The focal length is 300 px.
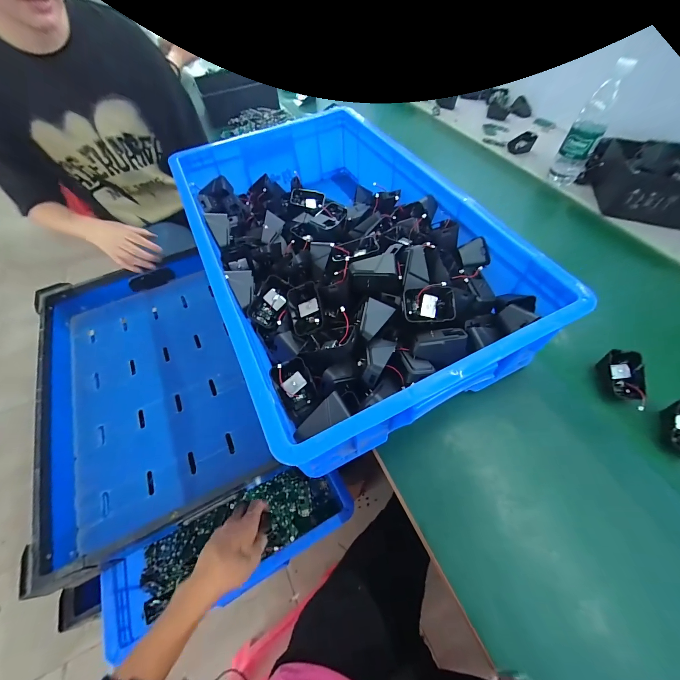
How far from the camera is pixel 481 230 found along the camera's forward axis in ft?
1.449

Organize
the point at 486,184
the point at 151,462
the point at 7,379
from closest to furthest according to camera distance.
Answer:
the point at 151,462 → the point at 486,184 → the point at 7,379

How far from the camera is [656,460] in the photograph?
15.51 inches

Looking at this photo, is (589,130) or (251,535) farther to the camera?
(589,130)

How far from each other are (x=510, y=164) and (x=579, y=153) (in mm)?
237

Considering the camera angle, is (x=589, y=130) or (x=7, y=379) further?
(x=7, y=379)

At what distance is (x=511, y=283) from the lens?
0.427m

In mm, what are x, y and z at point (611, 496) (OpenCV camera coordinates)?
(358, 206, 396)

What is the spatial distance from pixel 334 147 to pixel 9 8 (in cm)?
59.8

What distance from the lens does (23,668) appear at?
2.645ft

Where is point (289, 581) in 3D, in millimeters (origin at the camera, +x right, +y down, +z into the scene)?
(-152, 727, 906)

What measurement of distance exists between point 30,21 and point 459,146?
105.2 centimetres

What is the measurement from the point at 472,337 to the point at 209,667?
1.248 metres

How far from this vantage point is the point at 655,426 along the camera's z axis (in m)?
0.409

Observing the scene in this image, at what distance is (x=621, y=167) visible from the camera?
0.652 meters

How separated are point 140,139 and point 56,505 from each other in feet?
2.738

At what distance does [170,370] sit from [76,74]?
0.689m

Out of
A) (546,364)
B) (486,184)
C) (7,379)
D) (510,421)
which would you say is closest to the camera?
(510,421)

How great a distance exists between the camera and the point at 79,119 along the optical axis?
688 mm

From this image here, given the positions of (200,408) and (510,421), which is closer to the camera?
(510,421)

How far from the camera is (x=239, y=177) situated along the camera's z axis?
0.656m

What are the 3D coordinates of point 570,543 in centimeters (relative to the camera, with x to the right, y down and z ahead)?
(31.4, 27.8, 41.0)

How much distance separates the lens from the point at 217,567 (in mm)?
384
